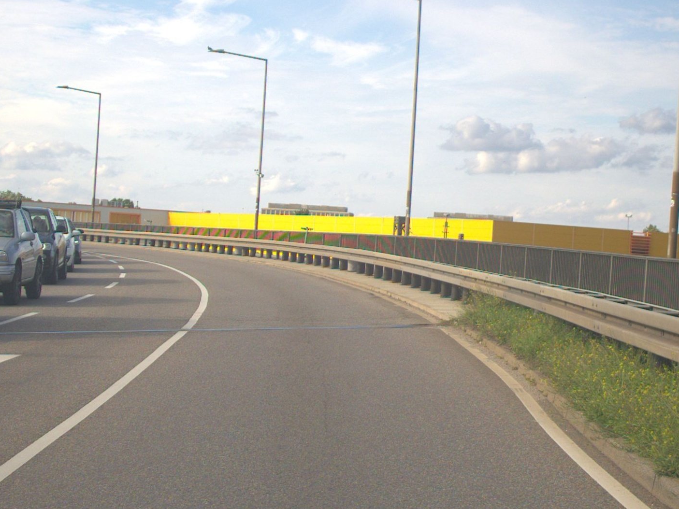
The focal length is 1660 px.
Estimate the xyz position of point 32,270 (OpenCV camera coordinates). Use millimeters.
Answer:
(-5059, 265, 27267)

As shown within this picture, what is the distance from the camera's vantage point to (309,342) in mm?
20315

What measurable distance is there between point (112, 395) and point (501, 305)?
9951mm

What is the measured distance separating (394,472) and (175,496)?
5.08ft

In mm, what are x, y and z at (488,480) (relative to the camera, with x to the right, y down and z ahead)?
(879, 1322, 9760)

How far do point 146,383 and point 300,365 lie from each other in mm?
2600

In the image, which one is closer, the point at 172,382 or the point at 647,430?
the point at 647,430

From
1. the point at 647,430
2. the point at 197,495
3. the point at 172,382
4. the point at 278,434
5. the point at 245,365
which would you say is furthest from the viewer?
the point at 245,365

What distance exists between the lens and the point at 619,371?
12352 mm

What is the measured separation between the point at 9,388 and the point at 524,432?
15.9 ft

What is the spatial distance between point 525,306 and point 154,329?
16.9ft

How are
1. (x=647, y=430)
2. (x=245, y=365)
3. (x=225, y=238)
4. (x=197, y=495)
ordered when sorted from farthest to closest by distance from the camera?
1. (x=225, y=238)
2. (x=245, y=365)
3. (x=647, y=430)
4. (x=197, y=495)

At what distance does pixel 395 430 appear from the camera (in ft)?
39.4

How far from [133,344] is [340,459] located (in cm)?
950

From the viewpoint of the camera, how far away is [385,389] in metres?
14.8

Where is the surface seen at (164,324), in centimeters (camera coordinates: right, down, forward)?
(-250, 98, 2358)

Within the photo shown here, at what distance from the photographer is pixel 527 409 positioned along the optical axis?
44.1ft

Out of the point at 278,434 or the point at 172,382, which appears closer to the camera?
the point at 278,434

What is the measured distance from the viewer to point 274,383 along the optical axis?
50.7 feet

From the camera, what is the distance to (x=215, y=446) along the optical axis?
437 inches

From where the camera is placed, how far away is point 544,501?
912cm

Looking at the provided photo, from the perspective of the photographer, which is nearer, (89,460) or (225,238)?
(89,460)

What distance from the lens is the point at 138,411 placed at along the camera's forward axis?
13165mm
